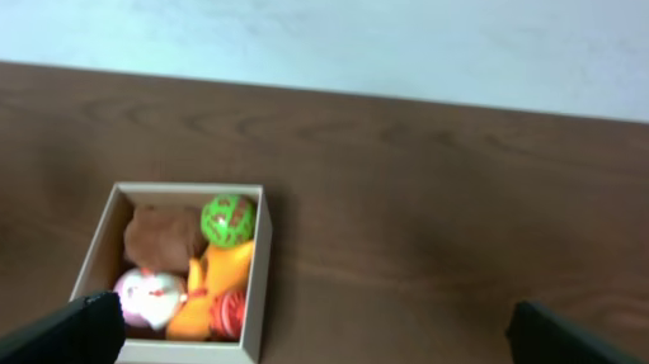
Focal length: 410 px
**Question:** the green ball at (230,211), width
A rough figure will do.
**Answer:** 6cm

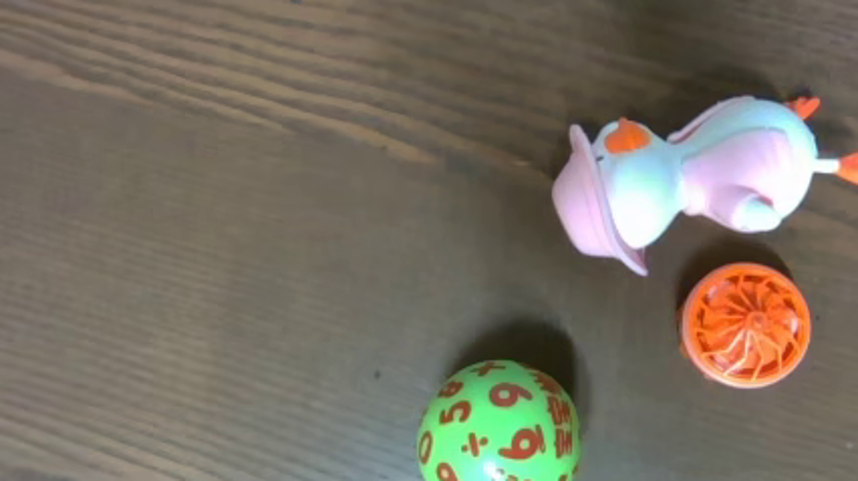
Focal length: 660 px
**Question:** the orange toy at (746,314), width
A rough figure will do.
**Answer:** 5cm

